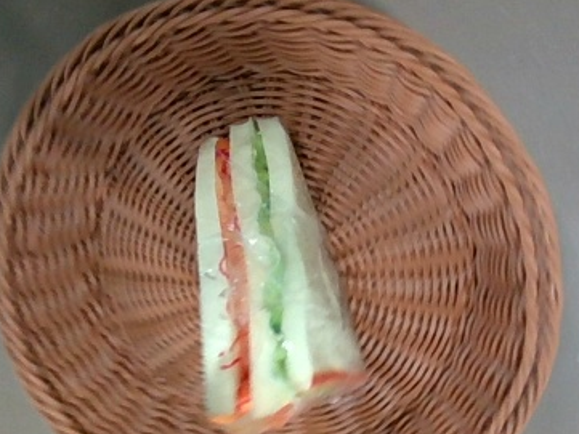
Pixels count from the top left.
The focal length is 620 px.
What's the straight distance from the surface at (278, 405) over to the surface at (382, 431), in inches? Roughly 5.3 inches.
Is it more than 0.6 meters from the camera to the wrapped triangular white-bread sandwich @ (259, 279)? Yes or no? No.
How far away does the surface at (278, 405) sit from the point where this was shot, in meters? Roughly 0.241 meters.
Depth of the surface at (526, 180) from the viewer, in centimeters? Roughly 26.6 centimeters.
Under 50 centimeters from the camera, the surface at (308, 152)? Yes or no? Yes.
